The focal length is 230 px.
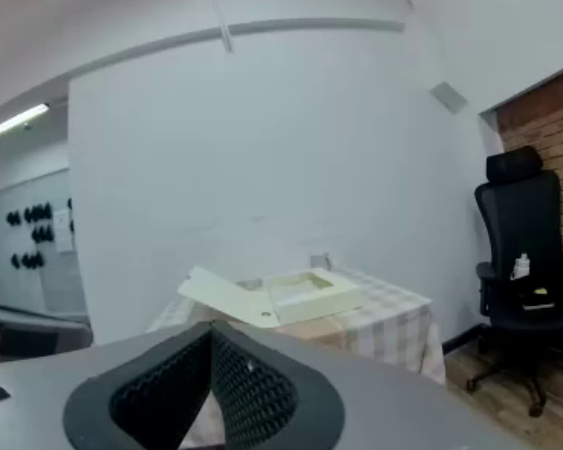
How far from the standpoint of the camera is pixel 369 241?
3.995ft

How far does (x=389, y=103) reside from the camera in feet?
4.153

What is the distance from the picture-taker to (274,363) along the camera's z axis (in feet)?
0.240

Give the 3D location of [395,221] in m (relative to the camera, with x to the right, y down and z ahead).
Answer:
(0.608, -0.015, 1.251)

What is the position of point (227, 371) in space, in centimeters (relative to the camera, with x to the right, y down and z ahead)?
(-1.9, 6.2, 8.7)

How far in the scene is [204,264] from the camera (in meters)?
1.052

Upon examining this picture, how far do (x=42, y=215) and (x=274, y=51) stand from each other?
3865 mm

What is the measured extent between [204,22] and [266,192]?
1.065 m

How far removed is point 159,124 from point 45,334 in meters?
1.186

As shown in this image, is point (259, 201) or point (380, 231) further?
point (380, 231)

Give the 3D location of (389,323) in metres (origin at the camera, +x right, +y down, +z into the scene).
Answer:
(0.278, 0.243, 0.571)

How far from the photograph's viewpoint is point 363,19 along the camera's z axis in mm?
1204

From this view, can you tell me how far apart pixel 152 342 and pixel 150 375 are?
0.073 feet

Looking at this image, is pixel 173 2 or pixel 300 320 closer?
pixel 300 320

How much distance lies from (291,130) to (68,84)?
4.792 ft

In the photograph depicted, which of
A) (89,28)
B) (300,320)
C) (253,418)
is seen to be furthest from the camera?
(89,28)

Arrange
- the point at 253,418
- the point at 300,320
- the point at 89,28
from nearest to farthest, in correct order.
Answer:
the point at 253,418, the point at 300,320, the point at 89,28

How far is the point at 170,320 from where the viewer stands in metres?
0.668

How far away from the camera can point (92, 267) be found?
93.0 cm

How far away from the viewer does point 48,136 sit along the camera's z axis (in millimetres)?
2085

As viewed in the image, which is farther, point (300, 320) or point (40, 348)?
point (300, 320)

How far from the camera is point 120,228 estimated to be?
0.965 metres

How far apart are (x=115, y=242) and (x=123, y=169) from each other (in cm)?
39.0
